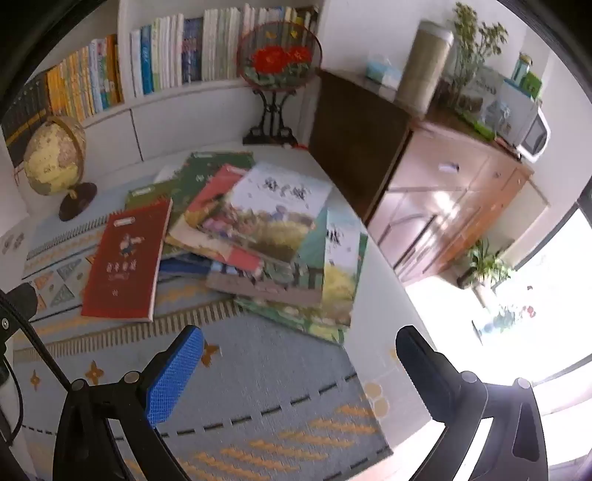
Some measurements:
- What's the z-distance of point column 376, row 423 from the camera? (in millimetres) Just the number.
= 241
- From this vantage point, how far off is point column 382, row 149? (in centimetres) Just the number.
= 38.0
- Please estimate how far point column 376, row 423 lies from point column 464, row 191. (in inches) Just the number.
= 26.8
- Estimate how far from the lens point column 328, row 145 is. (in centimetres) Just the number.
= 56.0
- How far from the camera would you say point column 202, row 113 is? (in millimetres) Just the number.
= 461
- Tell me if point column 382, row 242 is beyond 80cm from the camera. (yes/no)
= no
